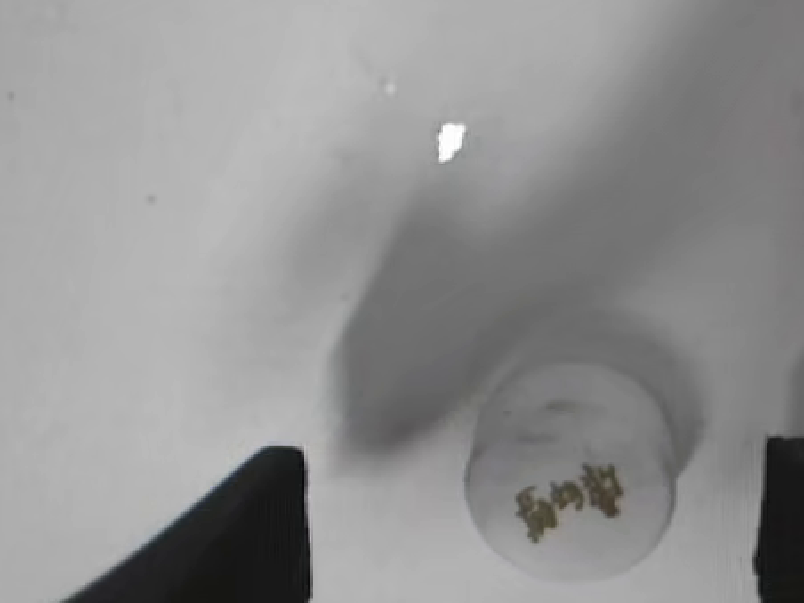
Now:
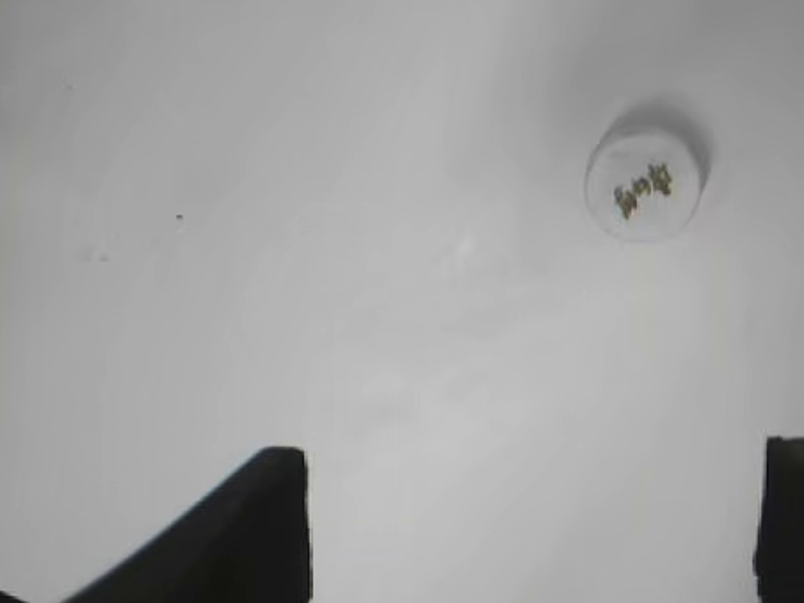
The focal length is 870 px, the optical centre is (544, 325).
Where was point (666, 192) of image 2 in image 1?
[611, 512]
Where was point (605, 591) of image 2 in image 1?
out of view
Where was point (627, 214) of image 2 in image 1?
[536, 535]
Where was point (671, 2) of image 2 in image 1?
[658, 165]
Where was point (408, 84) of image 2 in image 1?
[157, 232]
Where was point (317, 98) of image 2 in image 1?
out of view
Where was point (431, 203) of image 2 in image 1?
[199, 429]
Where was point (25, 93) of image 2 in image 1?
out of view
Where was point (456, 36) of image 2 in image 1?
[248, 163]
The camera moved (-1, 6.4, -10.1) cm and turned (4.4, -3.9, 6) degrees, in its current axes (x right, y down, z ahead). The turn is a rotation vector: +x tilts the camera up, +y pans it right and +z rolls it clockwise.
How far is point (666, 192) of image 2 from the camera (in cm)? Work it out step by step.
Match in image 1: (611, 512)
Lens distortion: small
Corrected for the turn = (611, 512) rotated by (-4.4, 3.9, -6) degrees = (696, 574)
Parallax in y = 574 − 192 = 382 px
Pixels from centre = 574 − 325 = 249 px
Depth = (focal length × move down − pixels from centre × move ahead) / parallax = (870 × 6.4 − 249 × (-10.1)) / 382 = (5568 − (-2514.9)) / 382 = 8082.9 / 382 = 21.2 cm
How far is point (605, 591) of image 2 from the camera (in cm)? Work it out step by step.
Match in image 1: out of view, so can't triangulate
Estimated depth ≈ 27.4 cm
